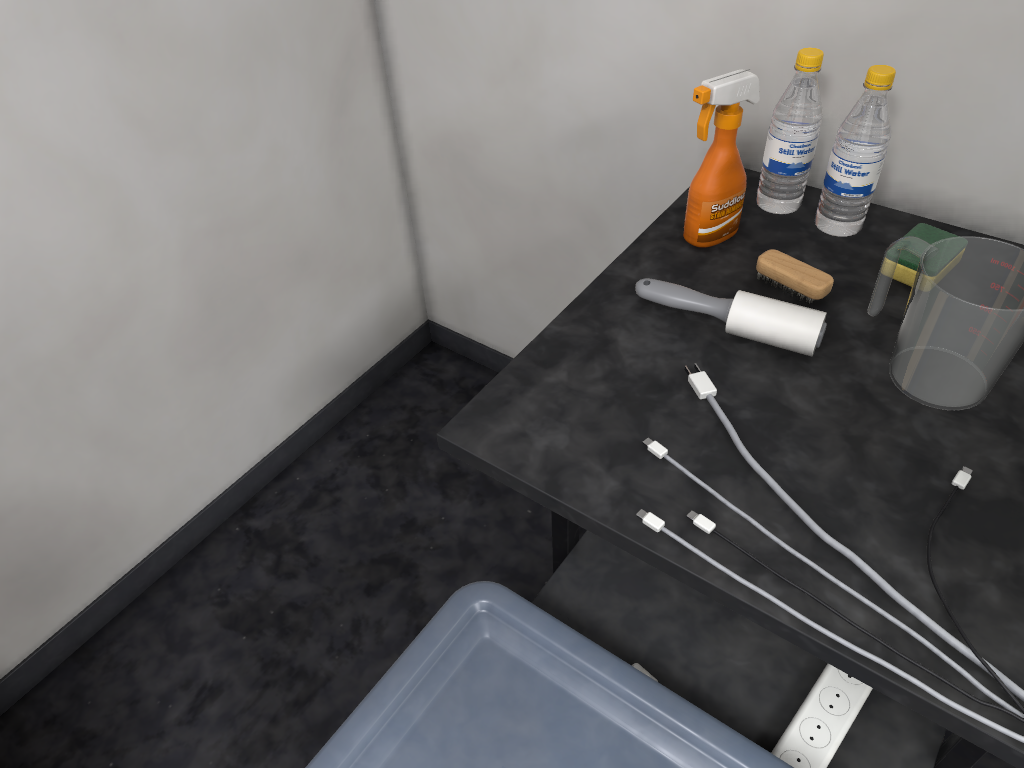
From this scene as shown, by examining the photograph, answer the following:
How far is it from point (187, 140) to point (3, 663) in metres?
0.974

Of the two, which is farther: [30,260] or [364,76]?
[364,76]

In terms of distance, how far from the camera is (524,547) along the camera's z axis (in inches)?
62.36

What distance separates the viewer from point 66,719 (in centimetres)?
138.0

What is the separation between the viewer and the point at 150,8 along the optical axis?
44.39 inches

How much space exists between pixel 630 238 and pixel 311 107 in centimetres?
64.6

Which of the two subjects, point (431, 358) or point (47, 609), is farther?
point (431, 358)

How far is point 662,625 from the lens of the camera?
44.33 inches

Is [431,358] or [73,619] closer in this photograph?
[73,619]

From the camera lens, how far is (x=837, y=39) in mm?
1014

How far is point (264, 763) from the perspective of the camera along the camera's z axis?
4.289 ft

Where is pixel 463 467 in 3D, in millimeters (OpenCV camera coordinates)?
(-110, 190, 1743)

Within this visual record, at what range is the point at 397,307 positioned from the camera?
188.9 centimetres

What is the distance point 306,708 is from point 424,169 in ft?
3.613

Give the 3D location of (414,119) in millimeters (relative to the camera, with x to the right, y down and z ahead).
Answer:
(-202, -548, 1590)

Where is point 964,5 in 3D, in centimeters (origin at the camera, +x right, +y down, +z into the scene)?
(53.6, -44.8, 90.8)

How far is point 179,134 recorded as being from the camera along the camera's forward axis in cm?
124.2

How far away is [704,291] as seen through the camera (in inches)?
38.39

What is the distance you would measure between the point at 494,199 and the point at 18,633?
47.25 inches

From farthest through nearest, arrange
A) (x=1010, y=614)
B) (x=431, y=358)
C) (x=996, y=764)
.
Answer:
(x=431, y=358)
(x=996, y=764)
(x=1010, y=614)

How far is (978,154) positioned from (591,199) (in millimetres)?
635

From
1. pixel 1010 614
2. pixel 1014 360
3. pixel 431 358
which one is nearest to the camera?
pixel 1010 614

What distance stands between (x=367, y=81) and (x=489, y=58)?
0.288 meters
